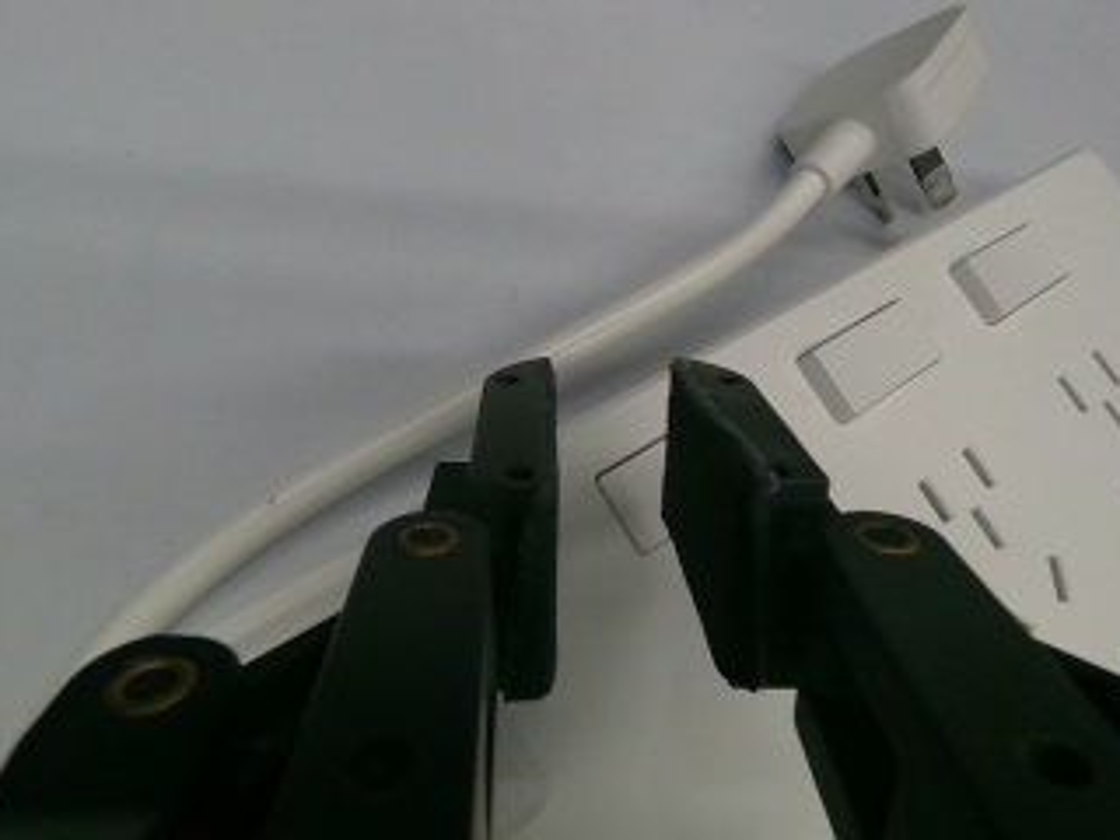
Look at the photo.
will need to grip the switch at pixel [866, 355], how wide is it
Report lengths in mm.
roughly 14 millimeters
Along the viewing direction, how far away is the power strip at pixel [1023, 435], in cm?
13.9 centimeters or so.
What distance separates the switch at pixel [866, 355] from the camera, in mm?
Looks like 134 millimeters.
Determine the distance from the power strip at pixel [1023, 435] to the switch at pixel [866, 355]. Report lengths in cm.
They're about 3.5 centimeters apart.
